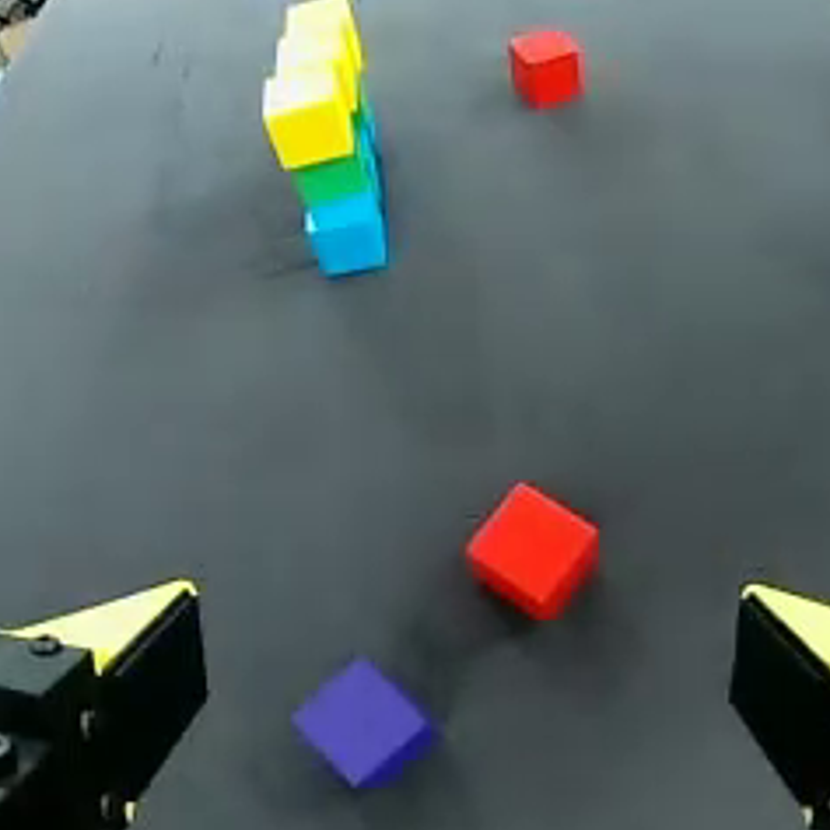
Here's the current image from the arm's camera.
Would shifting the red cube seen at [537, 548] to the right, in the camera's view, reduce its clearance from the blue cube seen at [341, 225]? no
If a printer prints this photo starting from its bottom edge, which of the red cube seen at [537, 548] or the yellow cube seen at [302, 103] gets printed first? the red cube
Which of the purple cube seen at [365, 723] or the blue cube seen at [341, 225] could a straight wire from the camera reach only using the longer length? the blue cube
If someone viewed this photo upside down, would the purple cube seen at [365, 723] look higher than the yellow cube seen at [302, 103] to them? yes
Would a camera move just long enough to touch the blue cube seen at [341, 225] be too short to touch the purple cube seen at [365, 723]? no
